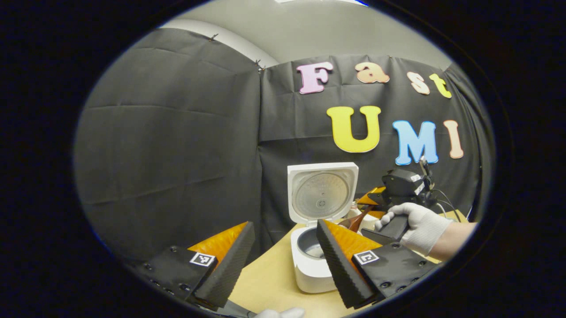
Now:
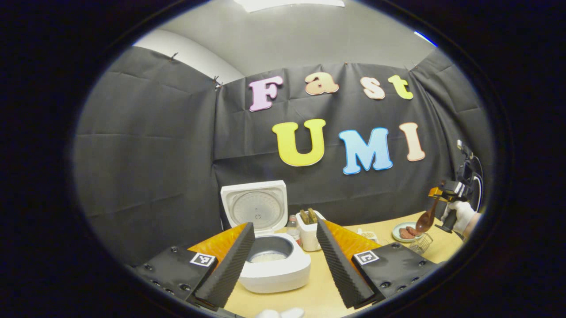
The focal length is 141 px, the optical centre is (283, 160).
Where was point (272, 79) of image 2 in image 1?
[321, 64]
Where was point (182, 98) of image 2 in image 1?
[226, 76]
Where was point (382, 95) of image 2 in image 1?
[427, 91]
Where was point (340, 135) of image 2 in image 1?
[394, 124]
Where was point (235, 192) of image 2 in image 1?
[305, 172]
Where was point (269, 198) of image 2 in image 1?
[339, 182]
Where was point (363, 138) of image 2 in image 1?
[414, 130]
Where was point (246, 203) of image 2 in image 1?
[314, 186]
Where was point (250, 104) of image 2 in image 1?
[300, 87]
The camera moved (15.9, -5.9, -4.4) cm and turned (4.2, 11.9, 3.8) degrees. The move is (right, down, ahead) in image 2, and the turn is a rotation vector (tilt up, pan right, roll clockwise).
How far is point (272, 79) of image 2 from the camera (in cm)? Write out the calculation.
Match in image 1: (321, 64)
Lens distortion: too large to triangulate
Depth by eye ~ 101.9 cm
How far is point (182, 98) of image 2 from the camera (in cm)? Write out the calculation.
Match in image 1: (226, 76)
Lens distortion: too large to triangulate
Depth by eye ~ 78.4 cm
